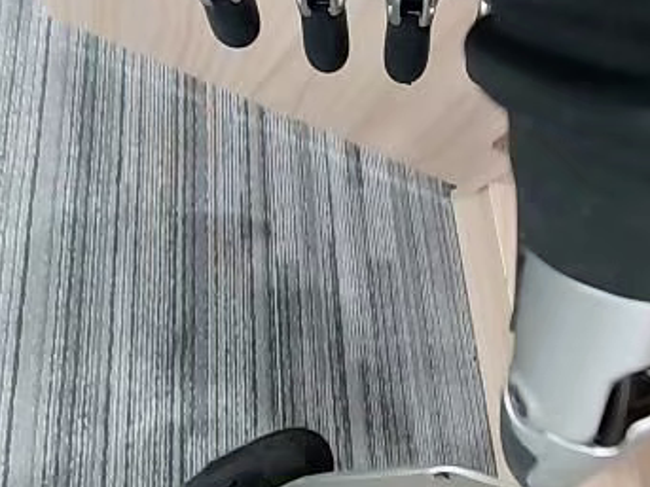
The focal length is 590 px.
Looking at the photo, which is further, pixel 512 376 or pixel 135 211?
pixel 135 211

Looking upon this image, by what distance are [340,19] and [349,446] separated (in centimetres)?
42.6

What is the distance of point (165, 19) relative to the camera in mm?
474

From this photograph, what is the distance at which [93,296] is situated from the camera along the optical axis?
493mm

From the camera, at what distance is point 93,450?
0.466 metres

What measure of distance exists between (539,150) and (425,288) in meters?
0.547

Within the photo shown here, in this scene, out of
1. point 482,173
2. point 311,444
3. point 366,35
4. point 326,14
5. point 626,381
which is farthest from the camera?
point 482,173

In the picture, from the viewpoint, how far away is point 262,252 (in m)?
0.550

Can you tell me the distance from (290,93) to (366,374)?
267 millimetres

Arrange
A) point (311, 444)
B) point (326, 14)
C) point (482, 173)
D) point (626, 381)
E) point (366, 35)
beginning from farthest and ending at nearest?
point (482, 173) → point (311, 444) → point (366, 35) → point (326, 14) → point (626, 381)

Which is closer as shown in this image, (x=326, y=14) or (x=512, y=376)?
(x=512, y=376)

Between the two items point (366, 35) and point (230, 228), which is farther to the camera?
point (230, 228)

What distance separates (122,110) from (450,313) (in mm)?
371

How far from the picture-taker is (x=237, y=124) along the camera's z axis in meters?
0.576

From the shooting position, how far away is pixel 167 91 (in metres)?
0.560

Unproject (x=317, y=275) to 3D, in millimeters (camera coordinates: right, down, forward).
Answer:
(-7, 30, 563)

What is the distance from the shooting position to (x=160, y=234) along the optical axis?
20.60 inches

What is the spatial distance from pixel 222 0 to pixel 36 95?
0.416 meters

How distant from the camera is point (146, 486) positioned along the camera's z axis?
1.543 ft

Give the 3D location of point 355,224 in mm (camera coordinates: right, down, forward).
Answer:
(31, -20, 592)

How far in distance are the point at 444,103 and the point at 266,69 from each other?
15.6cm

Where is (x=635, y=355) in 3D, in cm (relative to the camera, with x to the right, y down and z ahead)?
(3.8, 1.4, 7.1)

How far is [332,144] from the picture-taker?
606mm
